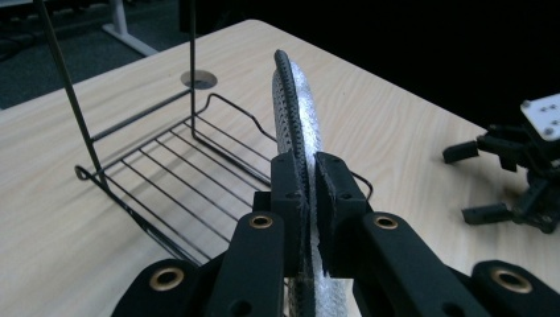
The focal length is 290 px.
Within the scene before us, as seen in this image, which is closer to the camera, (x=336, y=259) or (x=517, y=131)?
(x=336, y=259)

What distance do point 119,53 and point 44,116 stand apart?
1567 millimetres

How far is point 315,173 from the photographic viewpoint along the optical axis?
10.6cm

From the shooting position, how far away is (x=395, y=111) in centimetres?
45.4

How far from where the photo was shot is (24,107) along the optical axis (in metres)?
0.300

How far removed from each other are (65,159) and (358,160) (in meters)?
0.312

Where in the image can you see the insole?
(295,99)

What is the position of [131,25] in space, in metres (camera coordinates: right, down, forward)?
(-0.932, -0.834, 1.783)

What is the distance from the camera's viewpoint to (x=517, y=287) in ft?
0.175

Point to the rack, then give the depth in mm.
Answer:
[164, 178], 276 mm

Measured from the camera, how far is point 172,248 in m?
0.231

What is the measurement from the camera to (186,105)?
357mm

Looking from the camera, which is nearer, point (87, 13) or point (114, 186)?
point (114, 186)

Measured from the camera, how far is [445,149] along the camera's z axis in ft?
1.241

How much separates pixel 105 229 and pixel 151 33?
186.5 cm

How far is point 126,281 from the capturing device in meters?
0.209

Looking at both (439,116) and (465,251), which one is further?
(439,116)

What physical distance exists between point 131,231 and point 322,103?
30.0 cm

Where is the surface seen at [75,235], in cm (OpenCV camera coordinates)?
(-16.0, 6.0, 22.3)
